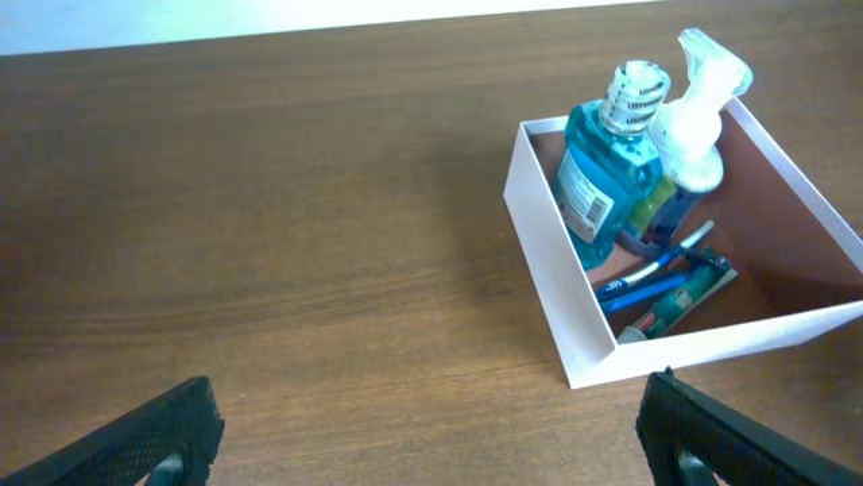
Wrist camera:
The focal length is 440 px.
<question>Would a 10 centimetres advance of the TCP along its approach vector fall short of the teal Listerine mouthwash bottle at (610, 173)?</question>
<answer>Yes</answer>
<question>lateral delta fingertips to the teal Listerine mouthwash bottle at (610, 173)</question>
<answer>From here, 4.7 inches to the right.</answer>
